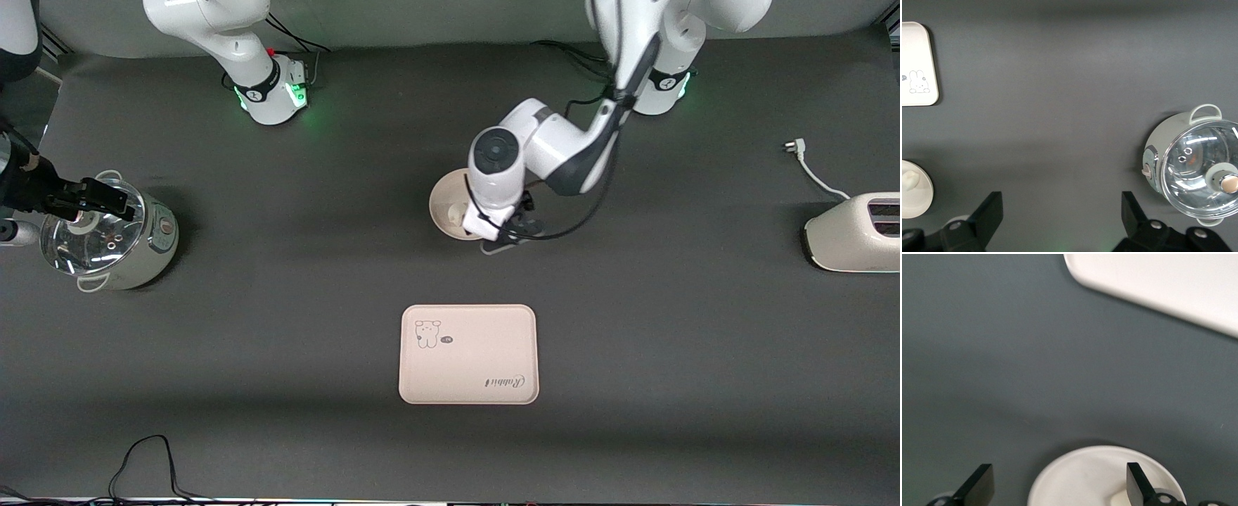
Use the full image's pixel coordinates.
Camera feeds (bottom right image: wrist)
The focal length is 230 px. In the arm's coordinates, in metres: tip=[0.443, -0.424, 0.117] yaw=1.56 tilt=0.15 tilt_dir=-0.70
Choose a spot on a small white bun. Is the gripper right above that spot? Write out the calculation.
Small white bun: pixel (1119, 505)
Spot straight below the gripper: (1077, 420)
Error right in the picture ≈ 0.054 m
Error up in the picture ≈ -0.112 m
Picture right, in the arm's axes = (cos(yaw), sin(yaw)) = (cos(1.56), sin(1.56)) = (0.011, 1.000)
Picture up, in the arm's axes = (-sin(yaw), cos(yaw)) = (-1.000, 0.011)
Move = error right × picture right + error up × picture up = 0.054 × (0.011, 1.000) + (-0.112) × (-1.000, 0.011) = (0.113, 0.053) m
New position = tip + move = (0.443, -0.424) + (0.113, 0.053) = (0.556, -0.371) m
Length of the move = √(0.113² + 0.053²) = 0.125 m
Lined up (within 0.02 m)? 0.125 ≥ 0.02, so no
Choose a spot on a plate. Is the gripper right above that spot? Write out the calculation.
Plate: pixel (1086, 489)
Spot straight below the gripper: (1077, 420)
Error right in the picture ≈ 0.011 m
Error up in the picture ≈ -0.094 m
Picture right, in the arm's axes = (cos(yaw), sin(yaw)) = (cos(1.56), sin(1.56)) = (0.011, 1.000)
Picture up, in the arm's axes = (-sin(yaw), cos(yaw)) = (-1.000, 0.011)
Move = error right × picture right + error up × picture up = 0.011 × (0.011, 1.000) + (-0.094) × (-1.000, 0.011) = (0.094, 0.010) m
New position = tip + move = (0.443, -0.424) + (0.094, 0.010) = (0.537, -0.414) m
Length of the move = √(0.094² + 0.010²) = 0.095 m
Lined up (within 0.02 m)? 0.095 ≥ 0.02, so no
